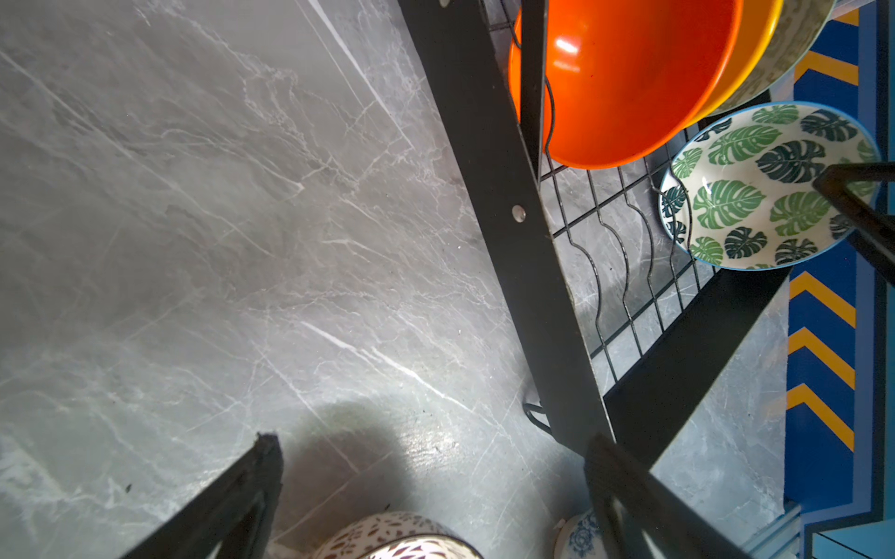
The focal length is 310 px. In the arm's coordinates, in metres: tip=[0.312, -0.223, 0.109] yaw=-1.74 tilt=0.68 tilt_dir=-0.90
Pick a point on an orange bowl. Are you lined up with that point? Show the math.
Orange bowl: pixel (638, 57)
Going straight down, the gripper lands at: (359, 373)
Offset right in the image ≈ 0.140 m
Offset up in the image ≈ 0.168 m
Image right, in the arm's axes = (cos(yaw), sin(yaw)) = (cos(-1.74), sin(-1.74)) = (-0.168, -0.986)
Image up, in the arm's axes = (-sin(yaw), cos(yaw)) = (0.986, -0.168)
Move = offset right × image right + offset up × image up = 0.140 × (-0.168, -0.986) + 0.168 × (0.986, -0.168) = (0.142, -0.166) m
New position = tip + move = (0.312, -0.223) + (0.142, -0.166) = (0.454, -0.389) m
Distance to move = √(0.142² + (-0.166)²) = 0.218 m
Lined up (within 0.02 m)? 0.218 ≥ 0.02, so no
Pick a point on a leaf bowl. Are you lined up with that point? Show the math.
Leaf bowl: pixel (738, 181)
Going straight down, the gripper lands at: (359, 373)
Offset right in the image ≈ 0.327 m
Offset up in the image ≈ 0.132 m
Image right, in the arm's axes = (cos(yaw), sin(yaw)) = (cos(-1.74), sin(-1.74)) = (-0.168, -0.986)
Image up, in the arm's axes = (-sin(yaw), cos(yaw)) = (0.986, -0.168)
Move = offset right × image right + offset up × image up = 0.327 × (-0.168, -0.986) + 0.132 × (0.986, -0.168) = (0.075, -0.345) m
New position = tip + move = (0.312, -0.223) + (0.075, -0.345) = (0.387, -0.568) m
Distance to move = √(0.075² + (-0.345)²) = 0.353 m
Lined up (within 0.02 m)? 0.353 ≥ 0.02, so no
